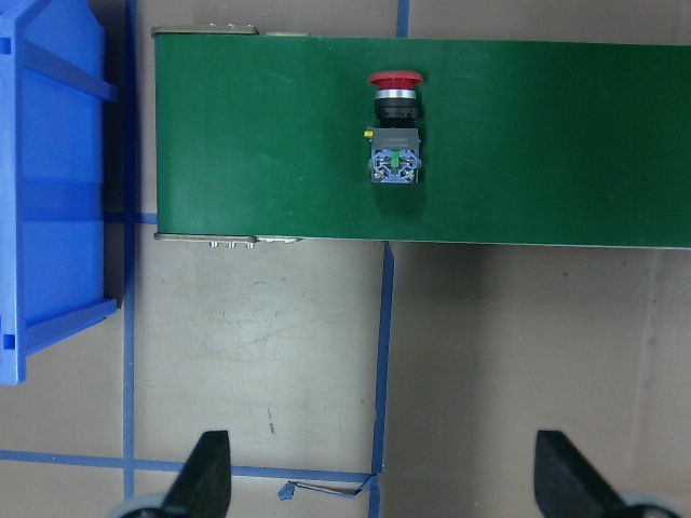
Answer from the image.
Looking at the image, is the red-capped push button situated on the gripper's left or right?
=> Right
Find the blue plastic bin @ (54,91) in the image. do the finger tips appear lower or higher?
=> Lower
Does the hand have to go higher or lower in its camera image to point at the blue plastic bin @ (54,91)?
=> Up
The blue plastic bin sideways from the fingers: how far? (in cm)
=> Left 22.9 centimeters
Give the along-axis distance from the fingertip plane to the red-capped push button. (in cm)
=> 23.2 centimeters
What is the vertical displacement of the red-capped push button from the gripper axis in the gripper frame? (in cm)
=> Up 16.6 centimeters
